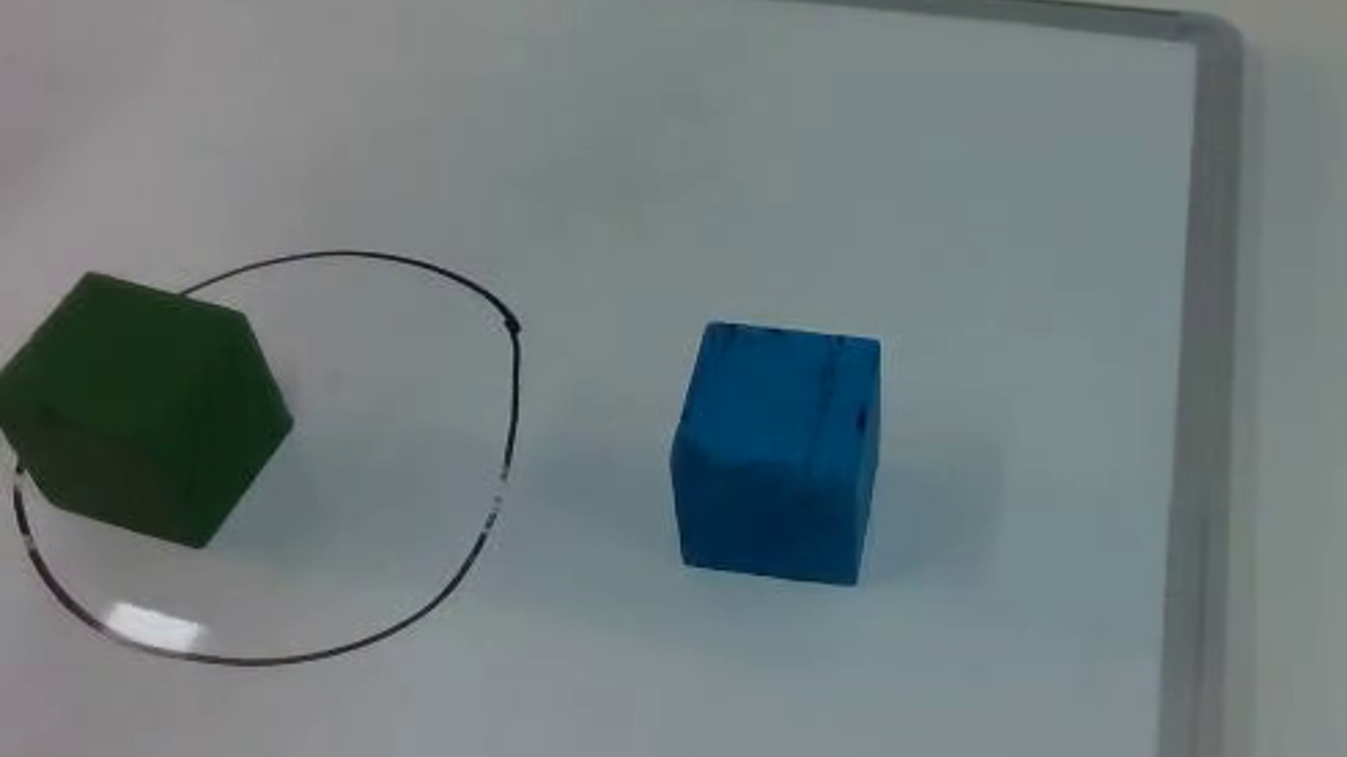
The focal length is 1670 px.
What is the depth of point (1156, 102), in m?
0.608
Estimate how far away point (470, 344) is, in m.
0.529
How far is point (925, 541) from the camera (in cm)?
48.0
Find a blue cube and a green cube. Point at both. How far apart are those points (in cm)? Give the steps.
Blue cube: pixel (777, 434), depth ~ 43.7 cm
Green cube: pixel (144, 410), depth ~ 44.3 cm
Difference across the image ~ 16.7 cm
Depth difference = 44.3 - 43.7 = 0.6 cm
Distance = sqrt(difference across the image**2 + depth difference**2) = sqrt(16.7**2 + 0.6**2) = 16.7 cm
